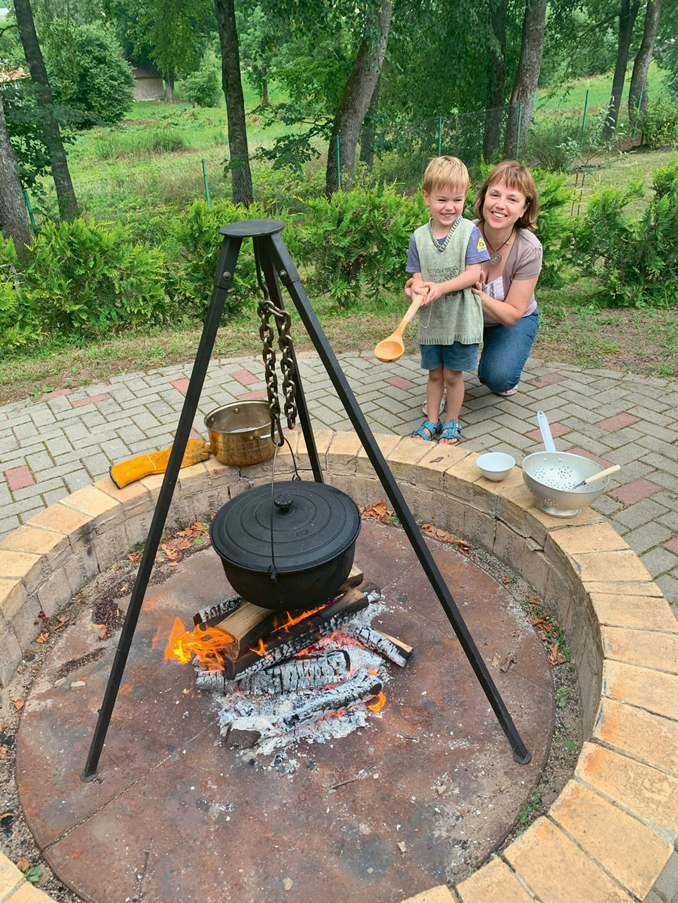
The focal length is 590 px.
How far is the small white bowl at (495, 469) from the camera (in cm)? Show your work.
Edges: (476, 463), (515, 463)
Actual size ≈ 18.1 cm
Size in the image = 515 - 476 = 39 px
Depth = focal length · actual size / size in the image = 590 · 18.1 / 39 = 273.8 cm
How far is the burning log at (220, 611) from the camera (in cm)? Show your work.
Edges: (193, 622), (241, 601)
Actual size ≈ 20.5 cm
Size in the image = √((241 - 193)² + (622 - 601)²) = 52 px
Depth = focal length · actual size / size in the image = 590 · 20.5 / 52 = 232.6 cm
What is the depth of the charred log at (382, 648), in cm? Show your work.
Edges: (345, 625), (409, 659)
Actual size ≈ 27.3 cm
Size in the image = √((409 - 345)² + (659 - 625)²) = 72 px
Depth = focal length · actual size / size in the image = 590 · 27.3 / 72 = 223.7 cm
